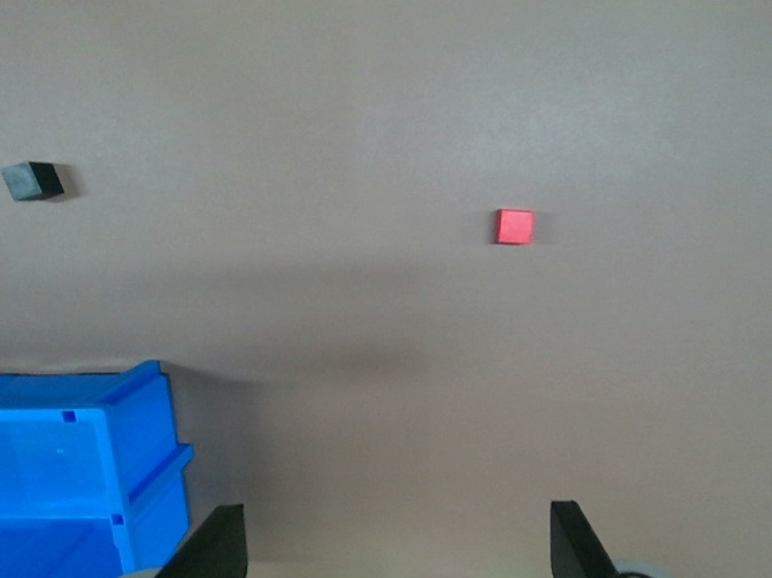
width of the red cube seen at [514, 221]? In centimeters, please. 3.6 cm
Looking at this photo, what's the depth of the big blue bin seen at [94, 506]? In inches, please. 27.4 in
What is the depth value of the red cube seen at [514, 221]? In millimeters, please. 563 mm
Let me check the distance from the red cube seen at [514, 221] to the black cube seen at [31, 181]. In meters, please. 0.529 m
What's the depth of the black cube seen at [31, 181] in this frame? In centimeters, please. 56.1 cm
